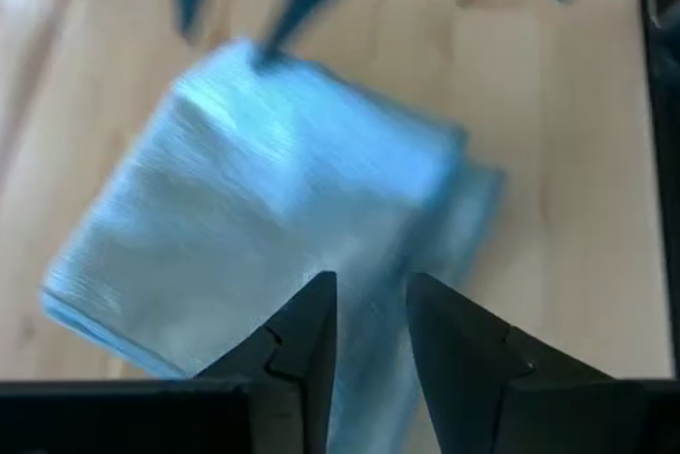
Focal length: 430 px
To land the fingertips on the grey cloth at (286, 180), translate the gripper three centimetres to the left, one centimetre up and nine centimetres forward.
